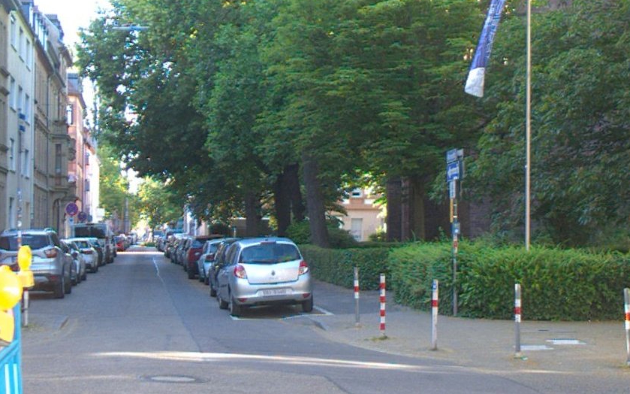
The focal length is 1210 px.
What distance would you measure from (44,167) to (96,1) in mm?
18320

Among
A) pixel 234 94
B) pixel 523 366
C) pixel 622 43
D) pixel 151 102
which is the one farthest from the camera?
pixel 151 102

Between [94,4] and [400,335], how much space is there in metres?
46.3

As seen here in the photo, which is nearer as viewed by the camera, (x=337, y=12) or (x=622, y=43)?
(x=622, y=43)

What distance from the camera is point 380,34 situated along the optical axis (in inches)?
1219

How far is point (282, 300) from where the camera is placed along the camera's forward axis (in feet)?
81.1

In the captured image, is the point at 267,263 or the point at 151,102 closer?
the point at 267,263

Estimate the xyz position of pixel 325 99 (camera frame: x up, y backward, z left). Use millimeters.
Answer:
(2450, -32079, -280)

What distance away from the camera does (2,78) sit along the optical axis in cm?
5379

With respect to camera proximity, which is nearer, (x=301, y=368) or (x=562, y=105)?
(x=301, y=368)

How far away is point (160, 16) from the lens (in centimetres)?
5005

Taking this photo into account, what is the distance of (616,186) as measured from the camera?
26.0 meters

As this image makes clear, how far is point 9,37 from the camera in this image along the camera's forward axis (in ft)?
183

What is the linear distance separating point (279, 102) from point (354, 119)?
267 inches

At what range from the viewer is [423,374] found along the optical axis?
44.3ft

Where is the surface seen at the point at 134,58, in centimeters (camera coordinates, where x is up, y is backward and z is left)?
(664, -6082, 907)

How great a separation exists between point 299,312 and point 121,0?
40.5 metres

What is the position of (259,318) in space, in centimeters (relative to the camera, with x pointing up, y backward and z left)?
(-223, -2326, 108)

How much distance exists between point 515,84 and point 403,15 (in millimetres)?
5784

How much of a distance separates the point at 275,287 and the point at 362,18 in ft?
31.9

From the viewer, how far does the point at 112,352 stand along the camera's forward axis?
49.8 ft

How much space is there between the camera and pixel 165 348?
52.2 feet

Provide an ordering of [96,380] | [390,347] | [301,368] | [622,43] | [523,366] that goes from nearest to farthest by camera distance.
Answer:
[96,380] → [301,368] → [523,366] → [390,347] → [622,43]
